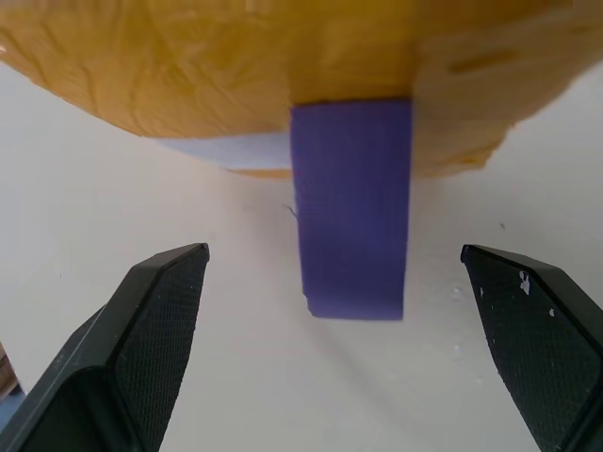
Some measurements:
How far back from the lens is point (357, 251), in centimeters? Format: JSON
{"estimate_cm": 8.0}
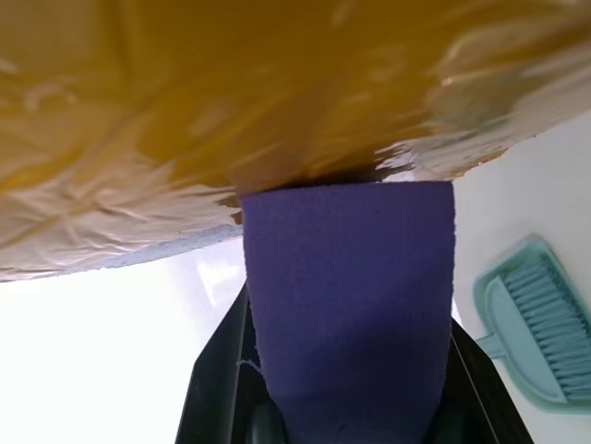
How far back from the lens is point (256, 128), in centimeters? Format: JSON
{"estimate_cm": 4.6}
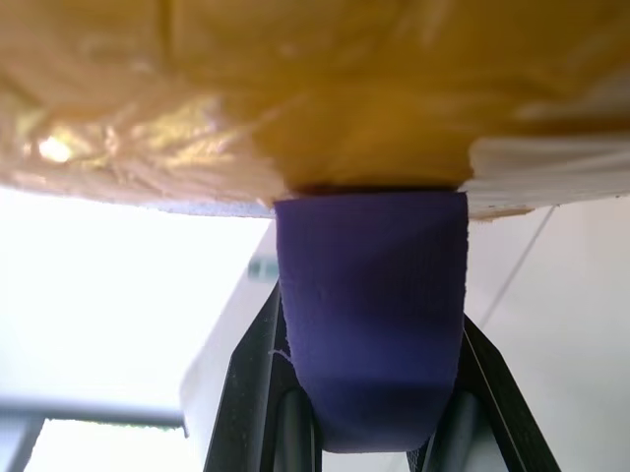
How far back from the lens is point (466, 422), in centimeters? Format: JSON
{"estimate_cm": 6.2}
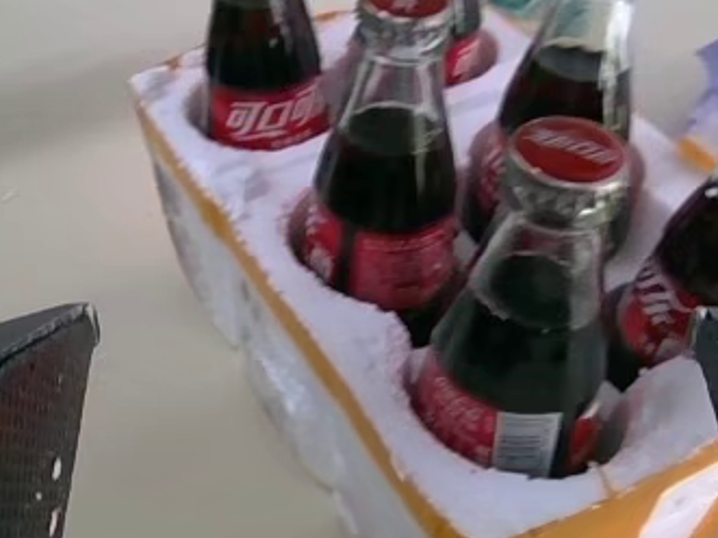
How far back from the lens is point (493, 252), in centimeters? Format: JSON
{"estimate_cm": 21.9}
